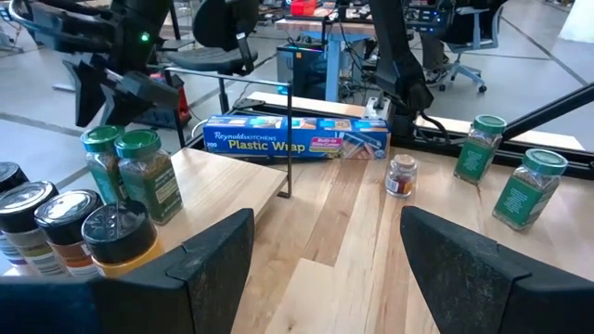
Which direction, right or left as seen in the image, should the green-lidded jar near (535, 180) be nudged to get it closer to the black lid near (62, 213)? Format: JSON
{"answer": "left"}
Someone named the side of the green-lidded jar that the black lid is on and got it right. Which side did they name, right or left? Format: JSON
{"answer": "left"}
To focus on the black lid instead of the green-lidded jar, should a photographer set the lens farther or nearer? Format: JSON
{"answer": "nearer"}
